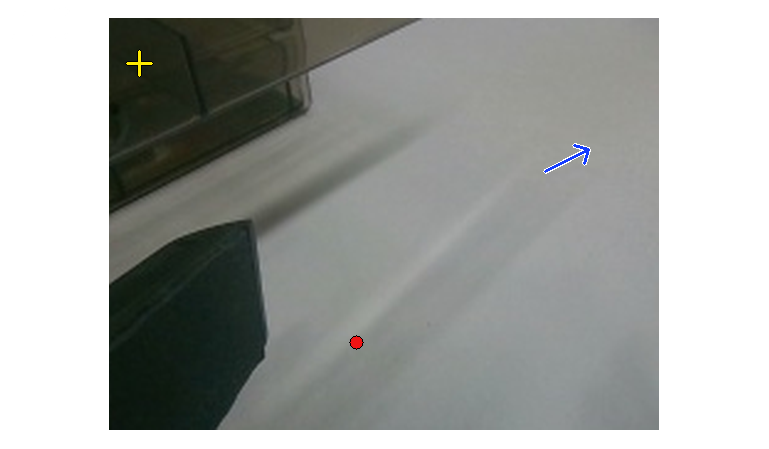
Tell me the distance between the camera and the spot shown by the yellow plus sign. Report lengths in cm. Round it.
The spot shown by the yellow plus sign lies at roughly 10 centimetres from the camera.
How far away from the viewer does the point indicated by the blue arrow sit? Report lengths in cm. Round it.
The estimated depth of the point indicated by the blue arrow from the camera is 22 centimetres.
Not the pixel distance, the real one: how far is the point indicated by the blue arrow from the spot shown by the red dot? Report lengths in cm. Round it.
The distance separating the point indicated by the blue arrow and the spot shown by the red dot is roughly 13 centimetres.
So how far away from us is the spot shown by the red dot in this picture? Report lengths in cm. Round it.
The camera sees the spot shown by the red dot at a depth of 16 centimetres.
